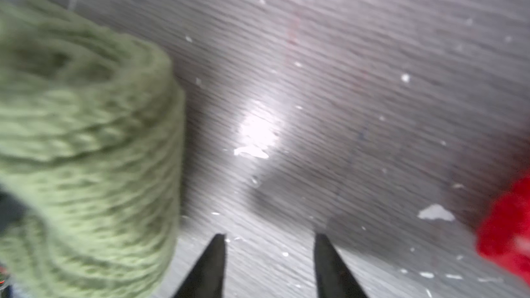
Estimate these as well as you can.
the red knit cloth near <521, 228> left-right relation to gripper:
right
